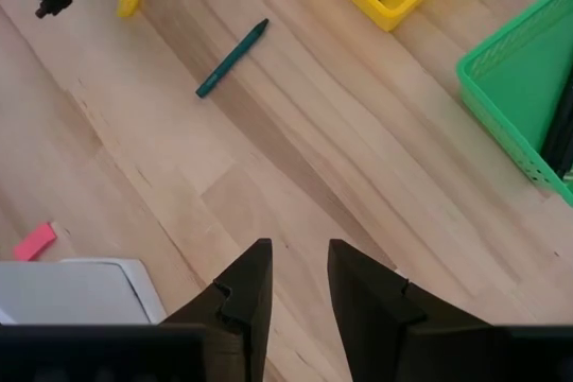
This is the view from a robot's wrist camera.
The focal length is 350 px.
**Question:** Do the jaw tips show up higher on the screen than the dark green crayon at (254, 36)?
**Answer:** No.

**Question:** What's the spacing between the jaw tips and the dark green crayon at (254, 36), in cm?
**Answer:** 24.2 cm.

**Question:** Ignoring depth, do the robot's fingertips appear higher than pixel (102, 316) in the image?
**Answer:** Yes.

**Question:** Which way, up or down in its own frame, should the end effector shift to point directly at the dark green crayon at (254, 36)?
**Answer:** Up.

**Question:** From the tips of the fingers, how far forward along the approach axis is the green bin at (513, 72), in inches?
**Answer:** 6.6 in.

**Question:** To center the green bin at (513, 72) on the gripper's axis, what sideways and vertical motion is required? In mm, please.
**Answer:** Right by 166 mm and up by 50 mm.

